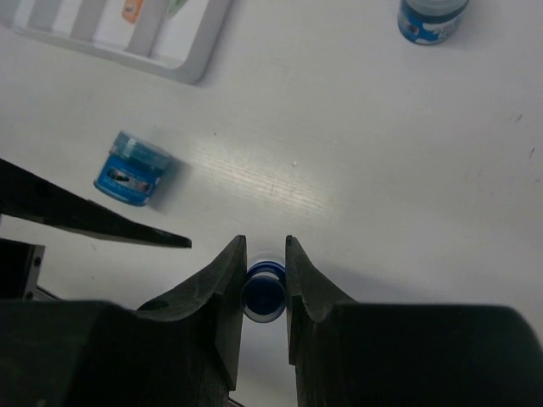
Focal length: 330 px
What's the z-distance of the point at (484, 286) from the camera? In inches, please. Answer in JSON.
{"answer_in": 12.9}

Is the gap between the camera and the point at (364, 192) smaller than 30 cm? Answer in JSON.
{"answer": false}

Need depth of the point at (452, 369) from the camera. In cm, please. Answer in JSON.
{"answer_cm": 3.1}

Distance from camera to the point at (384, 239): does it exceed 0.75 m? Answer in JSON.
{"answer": false}

